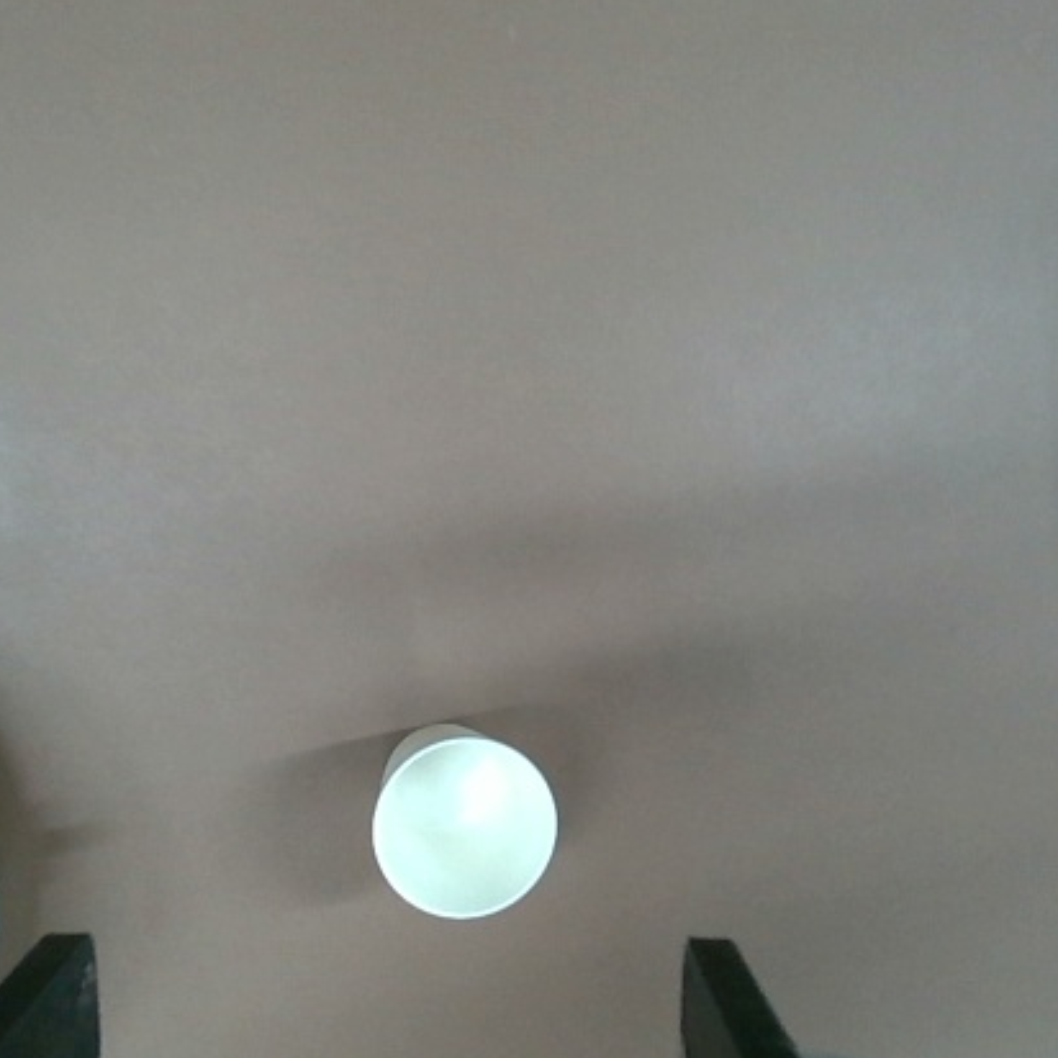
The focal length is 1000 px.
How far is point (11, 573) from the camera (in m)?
0.458
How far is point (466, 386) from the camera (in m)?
0.479
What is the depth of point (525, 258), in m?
0.477
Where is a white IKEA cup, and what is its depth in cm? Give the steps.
Pixel: (463, 825)
Edges: (434, 915), (493, 739)
Size in the image = √((493 - 434)² + (915 - 739)²) = 186 px
Physical size ≈ 7.6 cm
Distance from the camera = focal length · physical size / size in the image = 1000 · 7.6 / 186 = 40.9 cm
